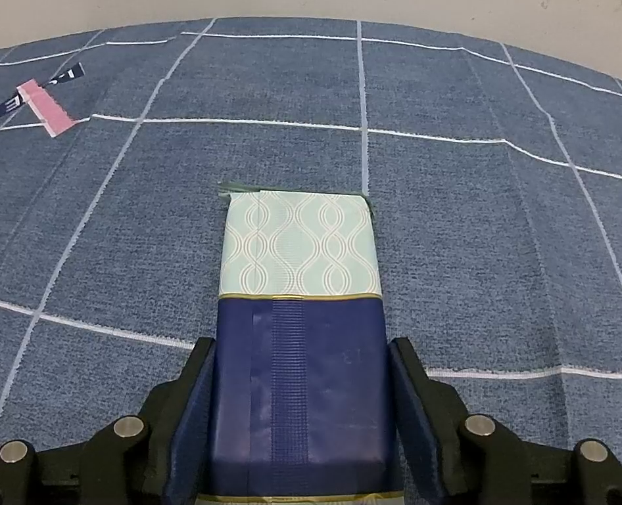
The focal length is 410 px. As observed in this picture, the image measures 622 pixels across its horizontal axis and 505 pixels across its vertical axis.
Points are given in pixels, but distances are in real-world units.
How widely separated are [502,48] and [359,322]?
29.4 cm

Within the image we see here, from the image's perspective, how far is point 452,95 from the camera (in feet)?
0.746

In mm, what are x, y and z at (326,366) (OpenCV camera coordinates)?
(4, 31, 108)

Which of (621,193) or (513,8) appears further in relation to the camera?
(513,8)

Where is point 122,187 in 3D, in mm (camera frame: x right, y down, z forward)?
(-88, -30, 175)

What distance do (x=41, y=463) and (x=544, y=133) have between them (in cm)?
27.1

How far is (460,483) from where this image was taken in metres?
0.063

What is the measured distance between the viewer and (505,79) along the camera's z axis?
24.8 centimetres

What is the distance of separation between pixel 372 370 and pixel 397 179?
0.323 feet

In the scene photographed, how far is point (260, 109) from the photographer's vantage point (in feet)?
0.693

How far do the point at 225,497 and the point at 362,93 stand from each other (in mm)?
213

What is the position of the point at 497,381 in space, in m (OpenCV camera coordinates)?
(0.062, 0.043, 0.120)

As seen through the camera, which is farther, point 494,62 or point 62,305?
point 494,62

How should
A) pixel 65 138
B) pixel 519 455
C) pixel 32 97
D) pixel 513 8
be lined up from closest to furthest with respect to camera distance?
pixel 519 455 < pixel 65 138 < pixel 32 97 < pixel 513 8

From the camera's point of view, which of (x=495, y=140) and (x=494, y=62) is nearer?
(x=495, y=140)

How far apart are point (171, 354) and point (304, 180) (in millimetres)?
94

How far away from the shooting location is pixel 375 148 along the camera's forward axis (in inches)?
7.55

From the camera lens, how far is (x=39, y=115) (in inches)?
8.68

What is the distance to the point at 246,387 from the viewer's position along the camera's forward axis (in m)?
0.103

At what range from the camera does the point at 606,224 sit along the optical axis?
165 millimetres

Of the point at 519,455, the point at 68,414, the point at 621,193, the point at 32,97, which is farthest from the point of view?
the point at 32,97

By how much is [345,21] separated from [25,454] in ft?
1.134

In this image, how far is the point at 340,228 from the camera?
138 mm
